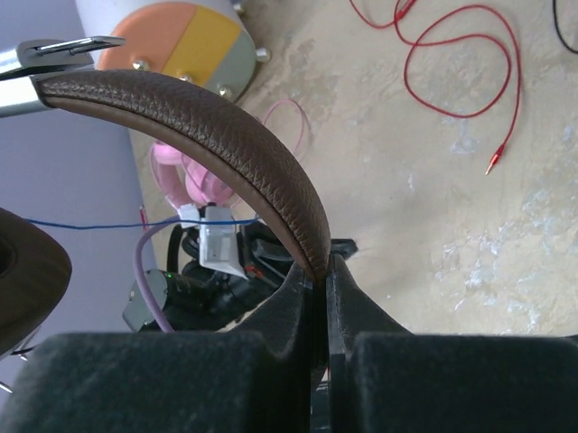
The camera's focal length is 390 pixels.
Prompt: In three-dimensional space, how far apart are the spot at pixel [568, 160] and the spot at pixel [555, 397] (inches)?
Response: 18.4

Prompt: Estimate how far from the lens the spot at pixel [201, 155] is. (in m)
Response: 0.107

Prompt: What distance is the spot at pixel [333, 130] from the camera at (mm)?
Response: 609

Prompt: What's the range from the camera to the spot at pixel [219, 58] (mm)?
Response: 635

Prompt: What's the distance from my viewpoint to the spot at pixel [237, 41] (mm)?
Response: 625

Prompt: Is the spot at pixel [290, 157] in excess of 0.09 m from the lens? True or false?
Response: True

